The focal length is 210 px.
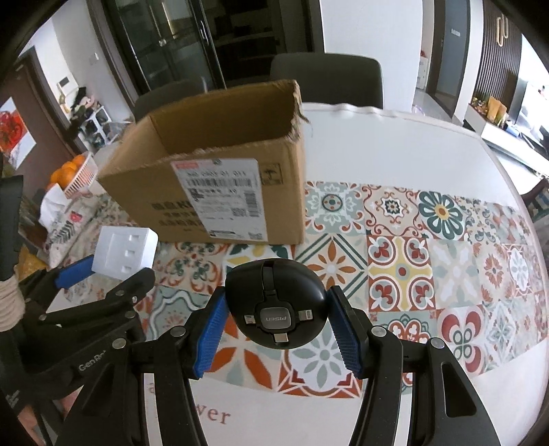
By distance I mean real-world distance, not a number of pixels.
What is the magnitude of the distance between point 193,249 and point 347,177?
0.258 metres

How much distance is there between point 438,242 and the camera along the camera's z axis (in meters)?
0.236

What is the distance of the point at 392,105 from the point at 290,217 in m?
1.435

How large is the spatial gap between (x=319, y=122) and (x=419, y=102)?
277.6cm

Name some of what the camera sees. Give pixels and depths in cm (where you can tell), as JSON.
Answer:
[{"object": "patterned tablecloth", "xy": [446, 267], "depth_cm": 21.5}, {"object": "round black cable adapter", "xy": [276, 304]}]

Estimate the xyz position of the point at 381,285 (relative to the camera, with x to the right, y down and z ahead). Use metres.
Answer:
(0.122, 0.058, 0.223)

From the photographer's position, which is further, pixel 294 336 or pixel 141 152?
pixel 141 152

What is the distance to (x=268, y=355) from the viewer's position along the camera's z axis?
0.663ft

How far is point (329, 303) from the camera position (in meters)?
0.103

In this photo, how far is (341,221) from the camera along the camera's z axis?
0.903 ft

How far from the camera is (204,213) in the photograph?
0.712ft

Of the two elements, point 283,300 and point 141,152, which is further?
point 141,152

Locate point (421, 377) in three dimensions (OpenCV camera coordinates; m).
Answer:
(0.053, 0.052, 0.051)

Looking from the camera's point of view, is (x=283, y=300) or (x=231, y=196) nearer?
(x=283, y=300)

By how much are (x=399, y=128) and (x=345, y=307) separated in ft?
1.555

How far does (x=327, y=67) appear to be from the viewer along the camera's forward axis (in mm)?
500

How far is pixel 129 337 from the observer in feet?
0.291

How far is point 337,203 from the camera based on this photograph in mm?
292
